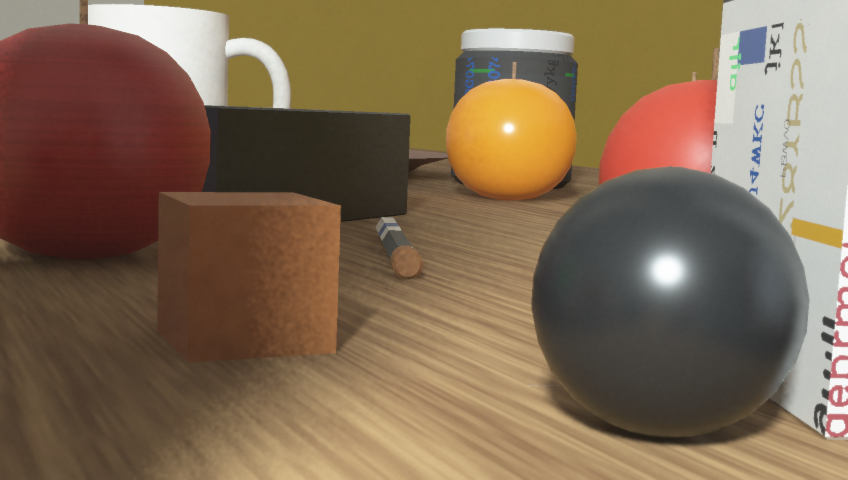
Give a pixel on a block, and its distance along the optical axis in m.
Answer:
(247, 274), 0.206 m

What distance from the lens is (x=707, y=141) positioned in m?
0.30

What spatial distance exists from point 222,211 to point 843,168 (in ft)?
0.36

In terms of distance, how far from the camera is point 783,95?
0.19 metres

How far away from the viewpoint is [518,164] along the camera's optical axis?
1.943ft

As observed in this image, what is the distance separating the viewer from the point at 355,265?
0.34m

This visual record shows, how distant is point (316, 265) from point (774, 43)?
97mm

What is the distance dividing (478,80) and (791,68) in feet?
1.79

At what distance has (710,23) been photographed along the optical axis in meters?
3.90

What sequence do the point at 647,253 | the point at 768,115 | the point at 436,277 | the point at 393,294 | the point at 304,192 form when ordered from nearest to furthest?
the point at 647,253 < the point at 768,115 < the point at 393,294 < the point at 436,277 < the point at 304,192

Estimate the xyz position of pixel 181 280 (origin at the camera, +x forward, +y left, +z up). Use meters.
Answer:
(0.207, 0.048, -0.008)

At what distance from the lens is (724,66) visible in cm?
22.0

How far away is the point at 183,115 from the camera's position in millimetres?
313

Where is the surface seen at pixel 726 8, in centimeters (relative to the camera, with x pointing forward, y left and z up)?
(22.0, -6.3, 4.8)

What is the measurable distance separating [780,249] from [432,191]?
0.52 meters

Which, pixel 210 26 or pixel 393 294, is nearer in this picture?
pixel 393 294

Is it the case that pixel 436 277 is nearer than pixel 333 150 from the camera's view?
Yes

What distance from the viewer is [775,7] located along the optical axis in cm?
19.4
